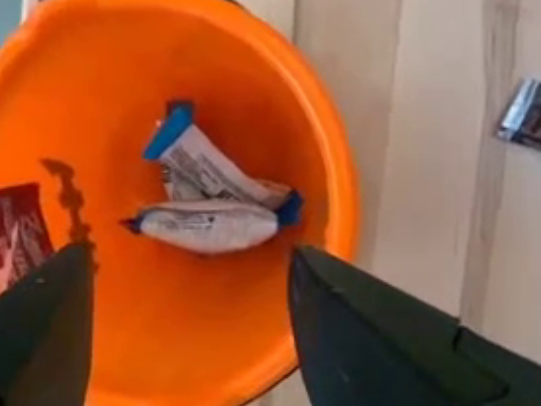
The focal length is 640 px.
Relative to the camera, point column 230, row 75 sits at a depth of 30 centimeters.
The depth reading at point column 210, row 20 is 23 centimeters.
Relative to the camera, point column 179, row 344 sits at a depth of 28 centimeters.
